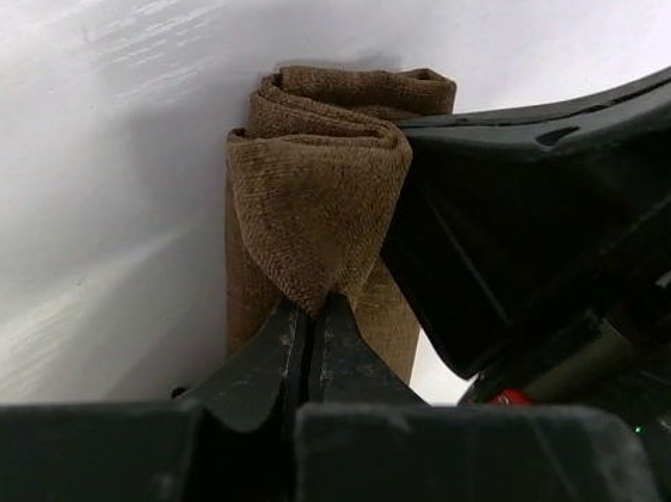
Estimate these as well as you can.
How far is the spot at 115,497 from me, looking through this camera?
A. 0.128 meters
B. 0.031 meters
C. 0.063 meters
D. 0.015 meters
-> B. 0.031 meters
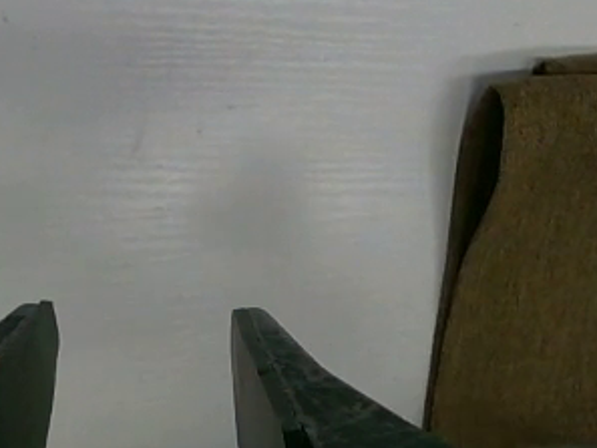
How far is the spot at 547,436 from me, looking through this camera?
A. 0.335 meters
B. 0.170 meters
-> A. 0.335 meters
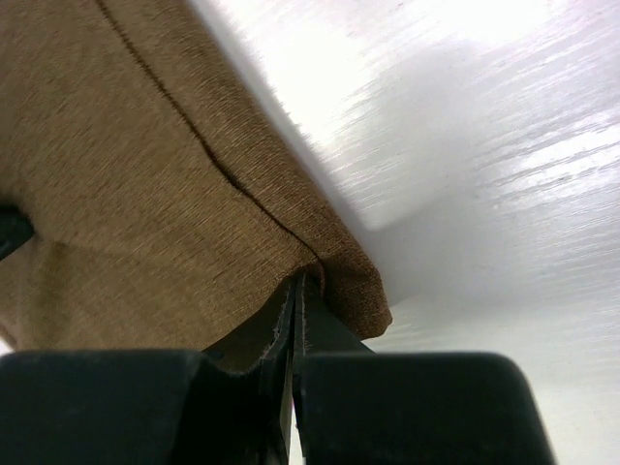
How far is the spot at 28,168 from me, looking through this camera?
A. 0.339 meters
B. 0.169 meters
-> B. 0.169 meters
